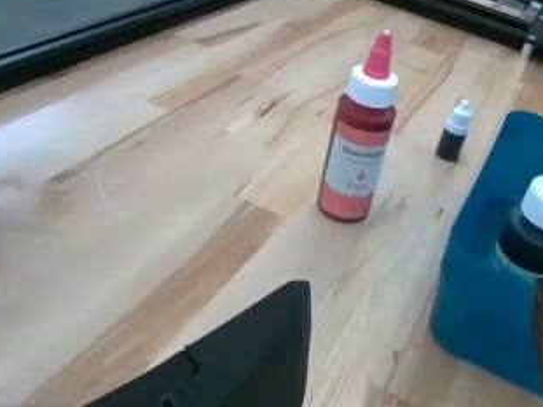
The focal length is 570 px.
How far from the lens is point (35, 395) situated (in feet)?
0.816

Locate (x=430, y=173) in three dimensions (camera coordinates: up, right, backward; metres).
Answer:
(0.023, 0.122, -0.420)

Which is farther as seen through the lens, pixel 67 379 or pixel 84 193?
pixel 84 193

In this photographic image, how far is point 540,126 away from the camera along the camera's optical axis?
0.368m

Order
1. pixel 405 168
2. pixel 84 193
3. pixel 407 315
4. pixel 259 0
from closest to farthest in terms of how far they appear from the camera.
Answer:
pixel 407 315, pixel 84 193, pixel 405 168, pixel 259 0

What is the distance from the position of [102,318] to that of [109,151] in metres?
0.143

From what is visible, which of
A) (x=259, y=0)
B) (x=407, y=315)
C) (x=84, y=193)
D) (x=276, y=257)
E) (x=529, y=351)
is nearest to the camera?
(x=529, y=351)

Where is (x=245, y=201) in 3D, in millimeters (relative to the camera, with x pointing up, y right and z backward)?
(1, -15, -366)

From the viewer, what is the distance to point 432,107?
0.513 m

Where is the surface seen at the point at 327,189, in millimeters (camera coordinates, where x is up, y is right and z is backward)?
(9, 36, -353)

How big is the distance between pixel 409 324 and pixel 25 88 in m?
0.322

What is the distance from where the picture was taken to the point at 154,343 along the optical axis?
275 millimetres

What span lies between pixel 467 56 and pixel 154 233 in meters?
0.457

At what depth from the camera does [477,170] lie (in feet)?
1.421

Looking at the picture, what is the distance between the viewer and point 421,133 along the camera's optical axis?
1.540 feet

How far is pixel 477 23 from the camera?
2.276ft

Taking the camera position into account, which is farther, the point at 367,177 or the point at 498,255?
the point at 367,177

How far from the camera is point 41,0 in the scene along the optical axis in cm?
268.7

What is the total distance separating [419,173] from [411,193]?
0.028 m

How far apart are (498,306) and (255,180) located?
0.190 metres

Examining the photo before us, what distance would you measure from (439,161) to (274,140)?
130 millimetres

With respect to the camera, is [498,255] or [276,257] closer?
[498,255]

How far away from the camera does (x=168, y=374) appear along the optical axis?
7.2 centimetres
